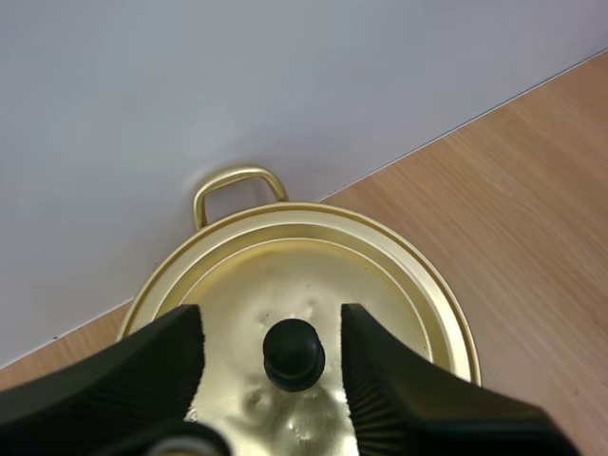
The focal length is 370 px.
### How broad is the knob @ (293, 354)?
0.027 meters.

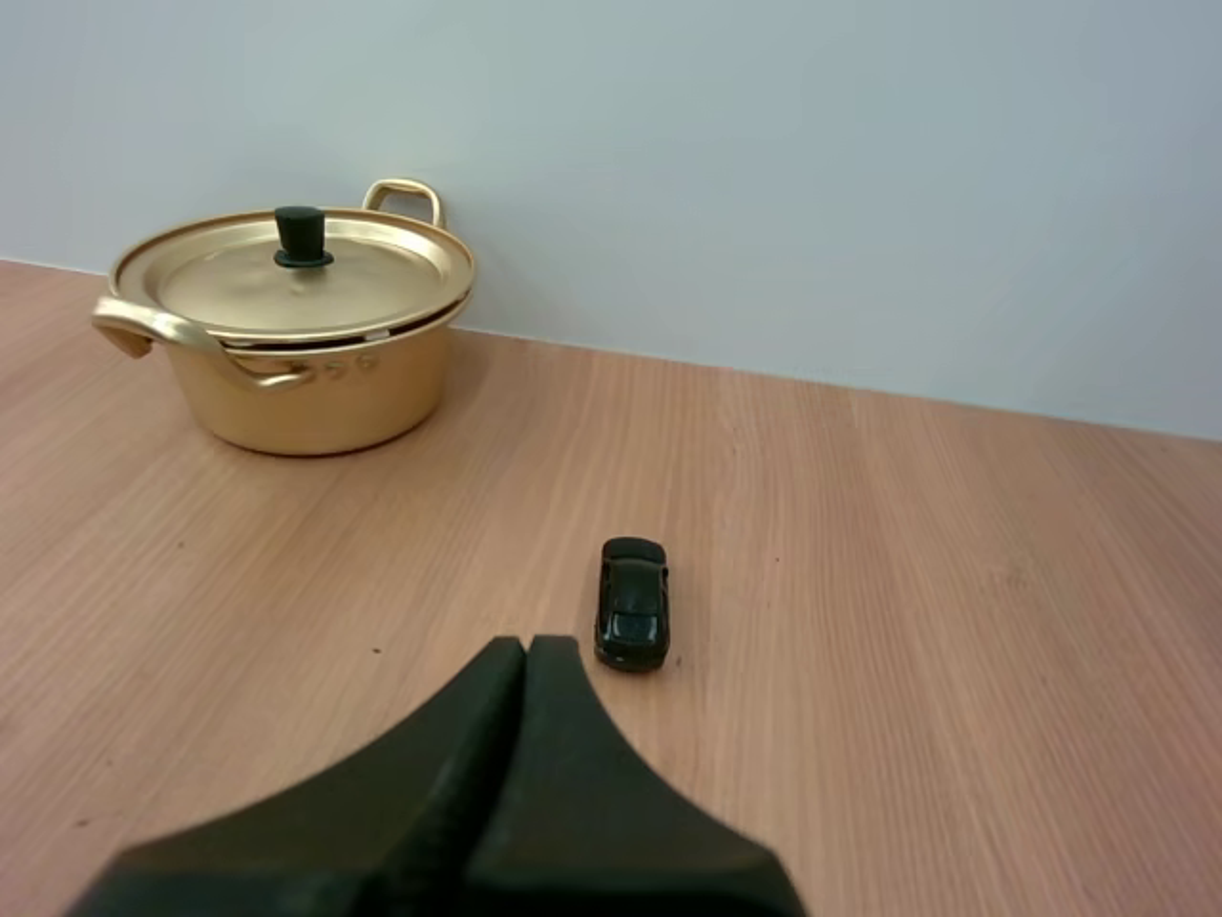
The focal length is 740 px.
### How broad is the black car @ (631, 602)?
0.026 meters.

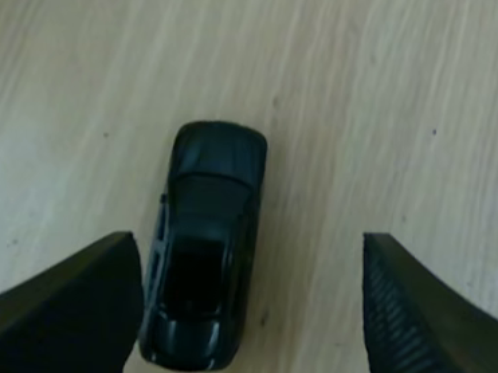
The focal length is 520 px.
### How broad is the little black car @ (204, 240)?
0.026 meters.

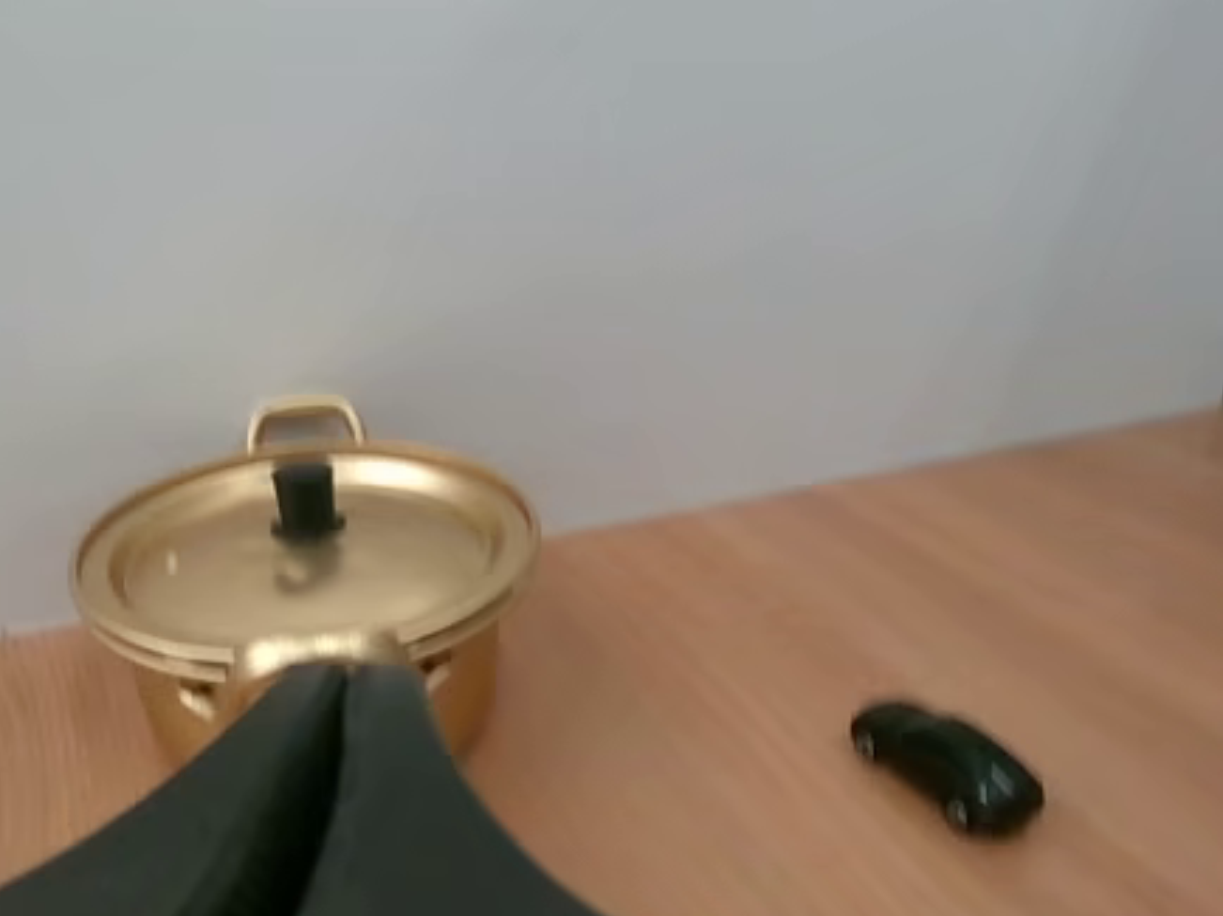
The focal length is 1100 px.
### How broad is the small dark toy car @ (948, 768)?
0.030 meters.

